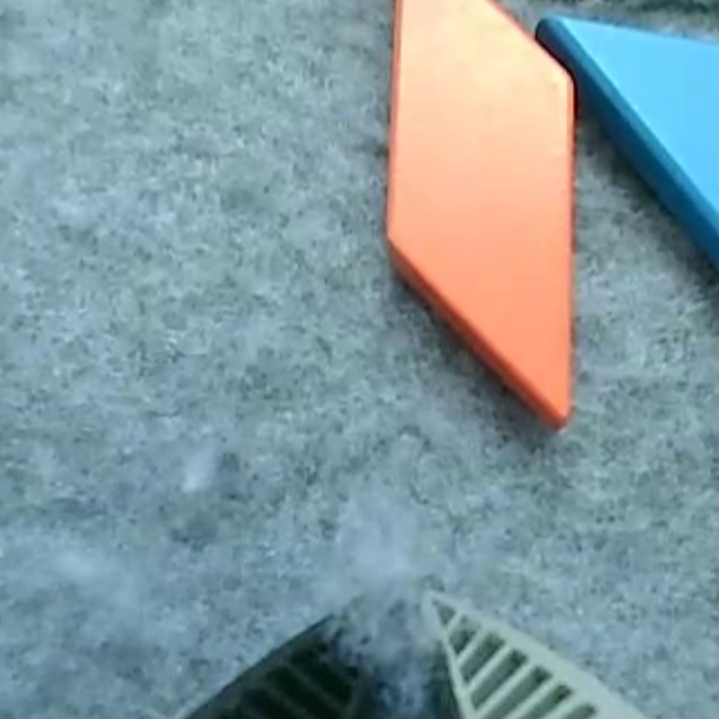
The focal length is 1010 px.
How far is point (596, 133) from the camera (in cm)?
14.7
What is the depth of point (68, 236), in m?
0.142
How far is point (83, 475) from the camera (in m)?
0.137
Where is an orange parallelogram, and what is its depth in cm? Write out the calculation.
Position in the image: (482, 164)
Endpoints: (386, 171), (574, 171)
Size in the image = 574 − 386 = 188 px
Actual size ≈ 2.5 cm
Depth = focal length × actual size / size in the image = 1010 × 2.5 / 188 = 13.4 cm
